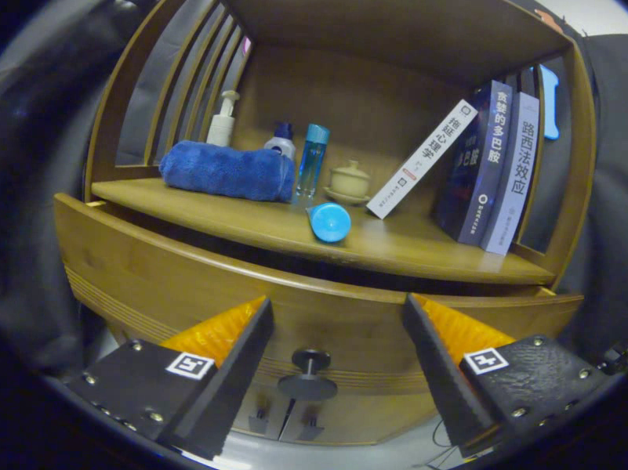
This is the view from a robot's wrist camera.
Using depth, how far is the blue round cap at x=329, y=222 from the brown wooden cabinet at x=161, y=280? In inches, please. Around 5.4 inches.
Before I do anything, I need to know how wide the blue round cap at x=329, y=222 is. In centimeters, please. Around 3.1 centimeters.
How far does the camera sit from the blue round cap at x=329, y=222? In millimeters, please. Around 201 millimeters.
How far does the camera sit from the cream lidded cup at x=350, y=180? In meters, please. Around 0.416 meters.
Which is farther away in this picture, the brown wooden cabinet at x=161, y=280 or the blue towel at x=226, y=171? The blue towel.
